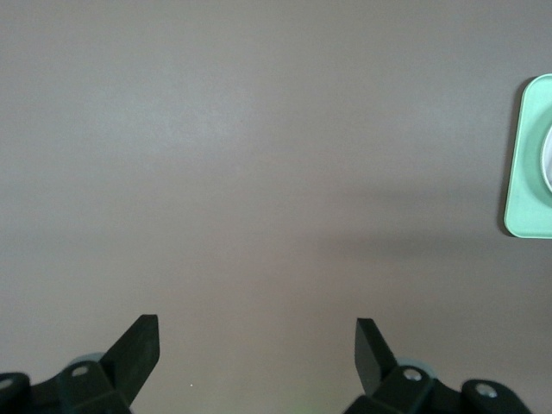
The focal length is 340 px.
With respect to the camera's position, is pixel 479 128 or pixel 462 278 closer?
pixel 479 128

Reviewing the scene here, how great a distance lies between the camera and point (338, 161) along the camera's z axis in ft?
1.86

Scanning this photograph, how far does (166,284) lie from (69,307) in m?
0.20

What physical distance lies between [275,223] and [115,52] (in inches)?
15.38

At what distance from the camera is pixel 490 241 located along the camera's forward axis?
0.58 metres

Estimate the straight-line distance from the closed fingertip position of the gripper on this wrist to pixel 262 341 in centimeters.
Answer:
49.7

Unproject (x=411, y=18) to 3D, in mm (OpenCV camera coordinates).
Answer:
(211, -305, 525)

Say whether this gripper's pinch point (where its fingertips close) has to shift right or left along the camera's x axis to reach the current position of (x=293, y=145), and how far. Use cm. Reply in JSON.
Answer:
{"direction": "right", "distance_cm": 3.6}

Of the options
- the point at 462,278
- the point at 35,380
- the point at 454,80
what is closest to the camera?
the point at 454,80

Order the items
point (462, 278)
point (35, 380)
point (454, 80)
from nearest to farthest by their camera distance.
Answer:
1. point (454, 80)
2. point (462, 278)
3. point (35, 380)

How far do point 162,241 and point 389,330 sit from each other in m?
0.45

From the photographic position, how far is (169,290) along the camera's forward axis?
61.4cm

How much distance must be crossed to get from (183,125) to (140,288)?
30.7 centimetres

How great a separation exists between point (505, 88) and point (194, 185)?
1.769ft

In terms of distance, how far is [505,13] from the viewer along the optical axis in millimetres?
519

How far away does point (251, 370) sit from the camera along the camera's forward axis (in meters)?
0.64

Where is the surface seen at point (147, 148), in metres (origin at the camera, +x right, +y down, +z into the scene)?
(-0.225, -0.106, 0.572)

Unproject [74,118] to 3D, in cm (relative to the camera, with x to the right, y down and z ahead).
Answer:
(-34.9, -15.8, 56.7)

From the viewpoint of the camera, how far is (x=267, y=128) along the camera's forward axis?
56.0 cm

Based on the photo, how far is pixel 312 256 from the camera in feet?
1.95

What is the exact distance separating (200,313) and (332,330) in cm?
24.7

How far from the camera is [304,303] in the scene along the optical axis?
61.0 centimetres

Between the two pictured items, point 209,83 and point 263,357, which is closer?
point 209,83

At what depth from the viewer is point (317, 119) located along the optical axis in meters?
0.56

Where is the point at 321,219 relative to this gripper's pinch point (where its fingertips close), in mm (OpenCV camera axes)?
(84, -47, 419)

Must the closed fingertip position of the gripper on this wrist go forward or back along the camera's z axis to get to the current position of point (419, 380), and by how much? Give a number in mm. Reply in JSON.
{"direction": "back", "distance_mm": 62}
